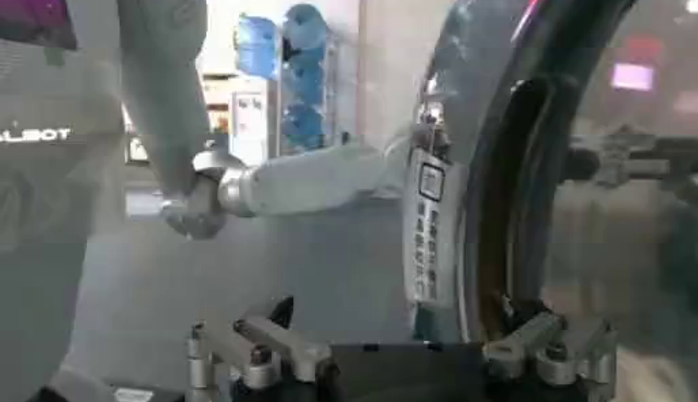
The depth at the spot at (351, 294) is 5.5 feet.
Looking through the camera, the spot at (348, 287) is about 5.7 feet away.
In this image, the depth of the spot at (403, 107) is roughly 11.0 feet.
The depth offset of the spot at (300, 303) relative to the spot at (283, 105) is -5.4 feet.
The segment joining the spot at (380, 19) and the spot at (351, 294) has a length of 7.5 feet.
